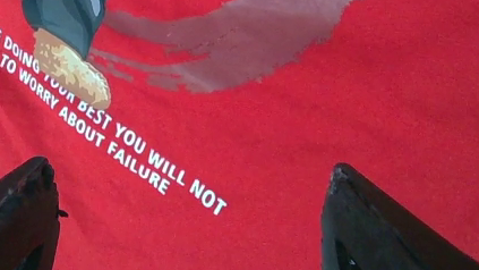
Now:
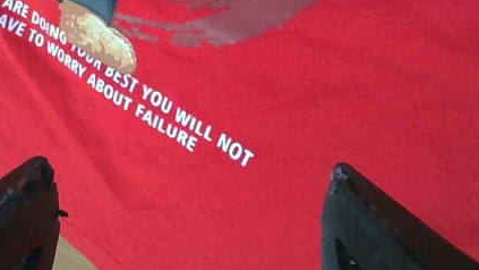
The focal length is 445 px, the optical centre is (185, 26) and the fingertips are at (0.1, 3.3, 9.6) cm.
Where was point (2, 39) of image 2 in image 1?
out of view
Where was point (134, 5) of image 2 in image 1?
[111, 42]
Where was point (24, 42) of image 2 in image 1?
out of view
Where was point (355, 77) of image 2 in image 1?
[334, 137]
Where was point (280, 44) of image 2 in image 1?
[259, 97]
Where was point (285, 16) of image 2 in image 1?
[266, 70]
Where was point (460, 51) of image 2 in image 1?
[442, 122]
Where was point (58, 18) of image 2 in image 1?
[32, 46]
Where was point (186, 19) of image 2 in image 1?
[164, 62]
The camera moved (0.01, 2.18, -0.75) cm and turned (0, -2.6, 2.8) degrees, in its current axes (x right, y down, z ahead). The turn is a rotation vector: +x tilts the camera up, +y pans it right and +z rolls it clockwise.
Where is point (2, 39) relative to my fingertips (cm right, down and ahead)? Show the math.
Same point in image 1: out of view, so can't triangulate
Depth ≈ 30.3 cm
Right of the camera = (x - centre x) · depth / focal length = (2 - 185) · 30.3 / 445 = -12.5 cm
Down from the camera = (y - centre y) · depth / focal length = (39 - 26) · 30.3 / 445 = 0.9 cm
Offset = (right, down, depth) - fingertips = (-12.5, 0.9, 30.3) - (0.1, 3.3, 9.6) = (-12.6, -2.4, 20.7) cm
Would closing now pinch that exact spot? no
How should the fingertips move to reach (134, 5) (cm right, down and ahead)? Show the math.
Same point in image 1: (111, 42)
Lens distortion: small
Without the rotation = (111, 42) rotated by (0, 2.6, -2.8) degrees = (132, 45)
Shift in y = 45 - 5 = 40 px
Pixels from centre = 45 - 26 = 19 px
Depth = (focal length · move down - pixels from centre · move ahead) / shift = (445 · 2.18 - 19 · (-0.75)) / 40 = (970.1 - (-14.25)) / 40 = 984.35 / 40 = 24.6 cm
Right of the camera = (x - centre x) · depth / focal length = (134 - 185) · 24.6 / 445 = -2.8 cm
Down from the camera = (y - centre y) · depth / focal length = (5 - 26) · 24.6 / 445 = -1.2 cm
Offset = (right, down, depth) - fingertips = (-2.8, -1.2, 24.6) - (0.1, 3.3, 9.6) = (-2.9, -4.5, 15.0) cm
Would closing now pinch that exact spot? no
